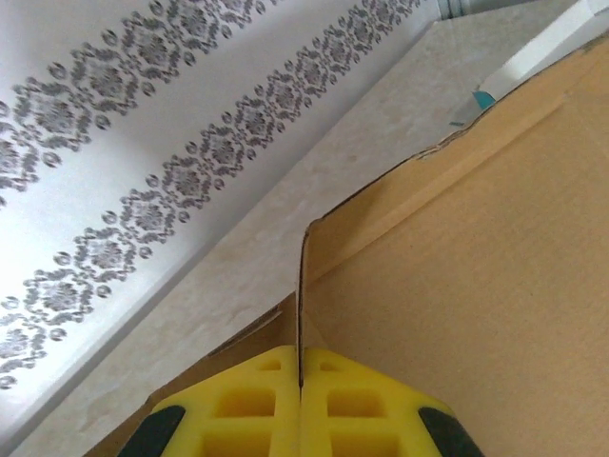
Q1. What's the depth to pixel column 189, row 130 in inches? Number only.
A1. 17.0

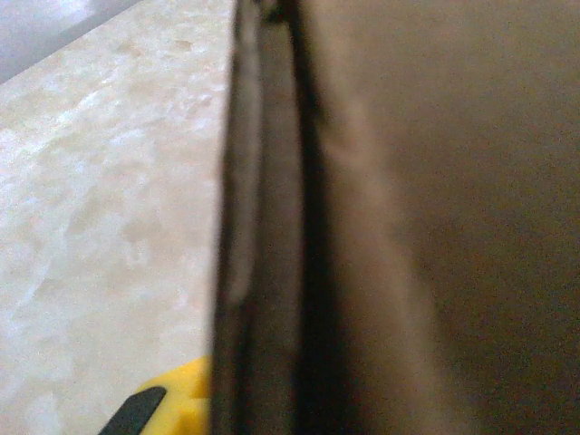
Q2. What's the depth to pixel column 272, row 297 in inches? Number only.
A2. 5.7

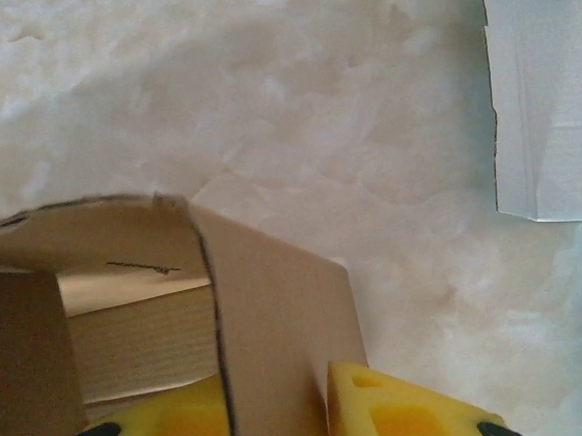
Q3. What's the depth to pixel column 494, row 308 in inches? Number only.
A3. 7.0

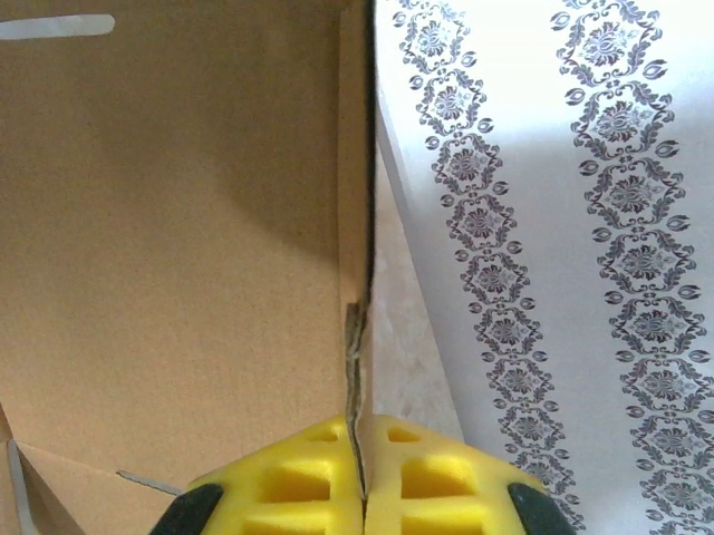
Q4. What's the depth to pixel column 436, row 139 in inches? Number only.
A4. 17.1

